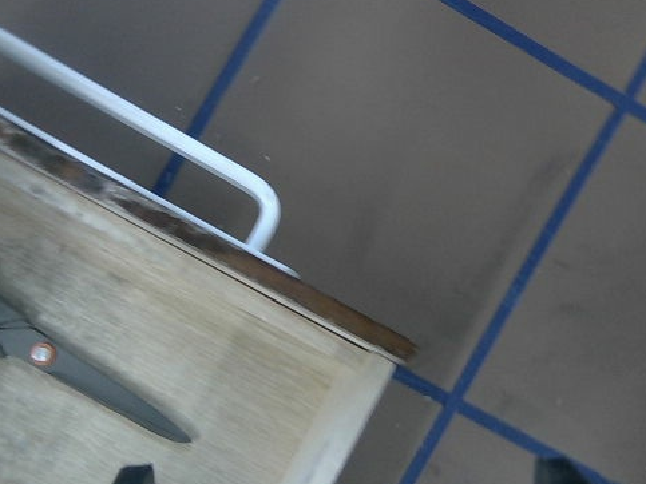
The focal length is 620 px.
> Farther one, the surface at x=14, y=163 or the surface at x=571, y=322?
surface at x=571, y=322
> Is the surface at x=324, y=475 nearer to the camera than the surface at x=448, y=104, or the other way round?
surface at x=324, y=475
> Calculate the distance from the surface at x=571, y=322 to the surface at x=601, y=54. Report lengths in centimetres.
18.1
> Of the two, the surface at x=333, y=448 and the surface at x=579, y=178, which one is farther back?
surface at x=579, y=178
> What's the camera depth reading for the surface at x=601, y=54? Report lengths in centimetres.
42.5
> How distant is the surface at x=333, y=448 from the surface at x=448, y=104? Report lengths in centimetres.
25.0
